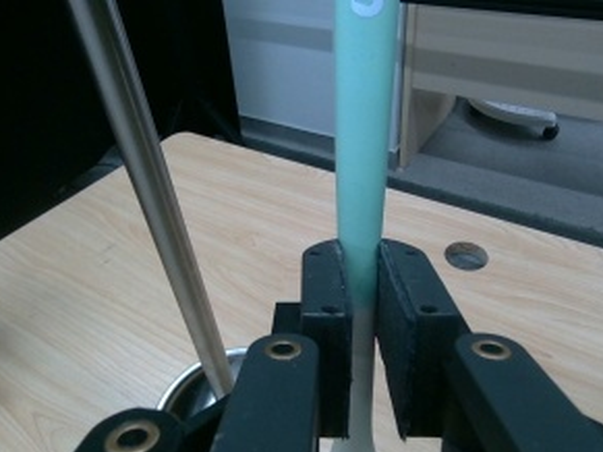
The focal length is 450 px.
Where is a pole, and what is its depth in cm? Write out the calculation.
Location: (154, 195)
Edge pixels: (140, 200), (173, 189)
Apparent size = √((173 - 140)² + (200 - 189)²) = 35 px
Real size ≈ 1.7 cm
Distance = focal length × real size / apparent size = 450 × 1.7 / 35 = 21.9 cm
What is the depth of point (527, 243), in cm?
53.7
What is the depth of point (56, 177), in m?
1.759
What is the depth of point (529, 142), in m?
1.850
